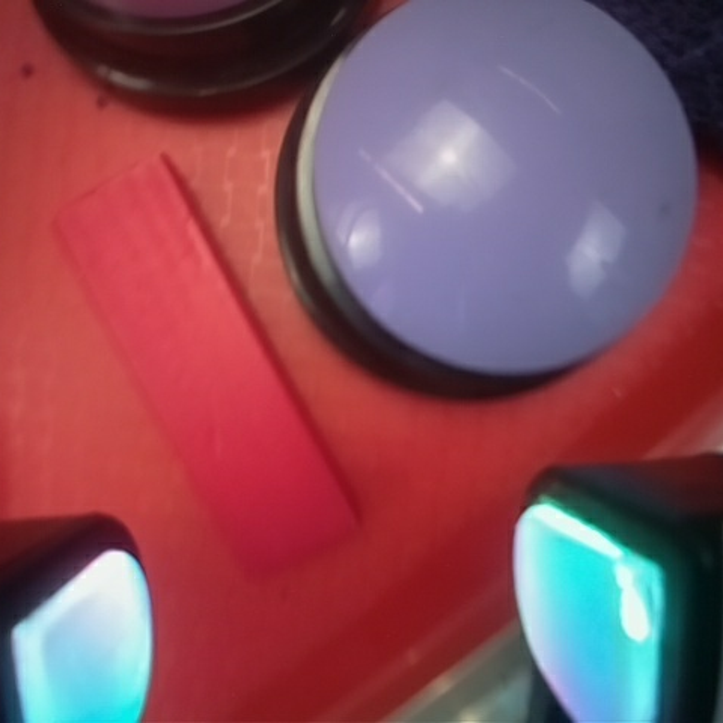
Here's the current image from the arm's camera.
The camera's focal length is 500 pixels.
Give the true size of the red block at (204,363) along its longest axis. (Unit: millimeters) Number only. 91
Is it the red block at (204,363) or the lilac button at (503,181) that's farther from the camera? red block
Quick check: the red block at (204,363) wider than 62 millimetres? No
